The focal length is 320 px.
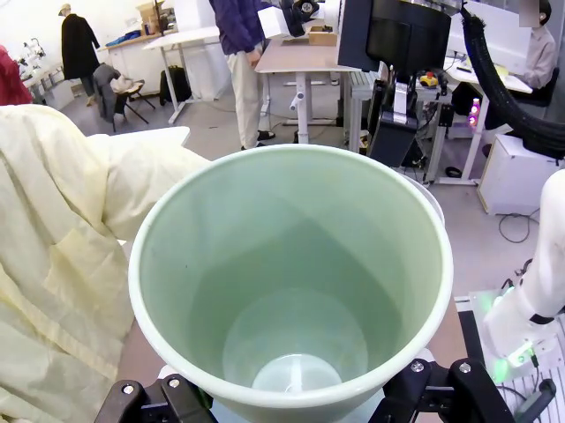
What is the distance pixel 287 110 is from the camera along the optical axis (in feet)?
10.06

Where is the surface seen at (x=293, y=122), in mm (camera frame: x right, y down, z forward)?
(105, -877, 2868)

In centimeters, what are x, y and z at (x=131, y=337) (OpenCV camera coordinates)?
(-27.3, 21.9, 51.3)

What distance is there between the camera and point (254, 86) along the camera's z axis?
217.6 centimetres

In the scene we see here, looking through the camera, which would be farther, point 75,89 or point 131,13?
point 75,89

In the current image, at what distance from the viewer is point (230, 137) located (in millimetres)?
2752

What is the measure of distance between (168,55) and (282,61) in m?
2.22

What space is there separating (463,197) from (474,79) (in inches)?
34.13

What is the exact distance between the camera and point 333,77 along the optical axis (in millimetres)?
3679

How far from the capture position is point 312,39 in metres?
1.88

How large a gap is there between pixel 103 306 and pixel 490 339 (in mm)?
770

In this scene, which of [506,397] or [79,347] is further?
[506,397]

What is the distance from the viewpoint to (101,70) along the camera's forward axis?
9.140 feet

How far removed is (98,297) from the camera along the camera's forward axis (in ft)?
1.44

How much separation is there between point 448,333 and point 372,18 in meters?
0.50

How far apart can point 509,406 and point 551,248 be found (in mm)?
355

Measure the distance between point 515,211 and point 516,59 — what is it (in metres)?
1.04

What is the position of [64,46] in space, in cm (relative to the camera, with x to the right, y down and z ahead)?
(-305.4, -240.7, 329.9)

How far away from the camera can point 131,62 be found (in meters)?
3.33

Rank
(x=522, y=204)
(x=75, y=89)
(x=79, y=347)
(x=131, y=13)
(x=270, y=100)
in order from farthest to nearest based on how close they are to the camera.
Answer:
1. (x=75, y=89)
2. (x=131, y=13)
3. (x=270, y=100)
4. (x=522, y=204)
5. (x=79, y=347)

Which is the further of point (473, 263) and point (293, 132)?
point (293, 132)

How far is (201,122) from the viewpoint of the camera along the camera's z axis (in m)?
3.05

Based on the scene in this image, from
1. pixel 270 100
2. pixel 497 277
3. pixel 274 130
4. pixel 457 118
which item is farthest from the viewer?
pixel 270 100
